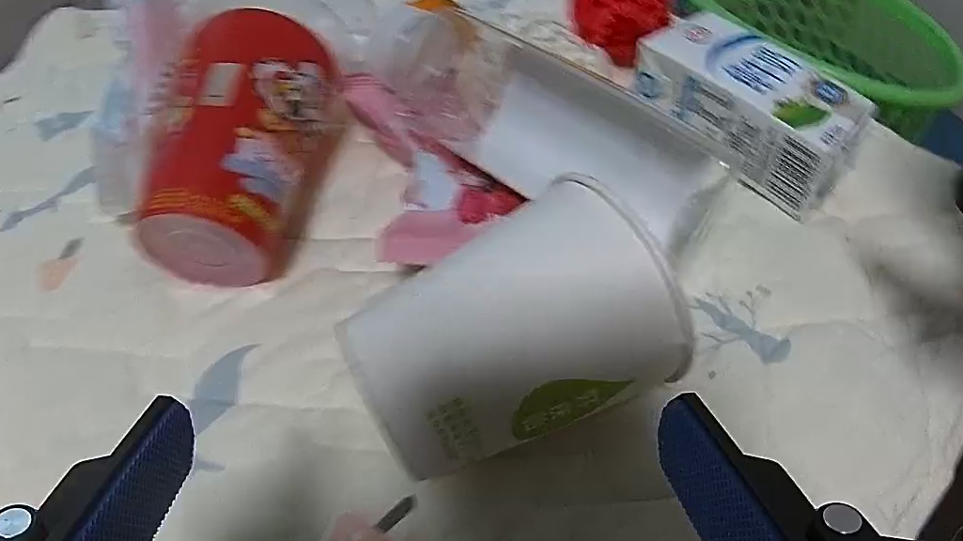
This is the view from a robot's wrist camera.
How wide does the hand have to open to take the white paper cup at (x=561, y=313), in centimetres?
The real-world width of the white paper cup at (x=561, y=313) is close to 5.6 centimetres.
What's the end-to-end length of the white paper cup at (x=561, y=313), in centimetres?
The actual length of the white paper cup at (x=561, y=313) is close to 8.4 centimetres.
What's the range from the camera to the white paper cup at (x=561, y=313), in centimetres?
The white paper cup at (x=561, y=313) has a depth from the camera of 13.9 centimetres.
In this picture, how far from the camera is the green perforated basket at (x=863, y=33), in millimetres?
Relative to the camera, the green perforated basket at (x=863, y=33) sits at a depth of 413 millimetres.
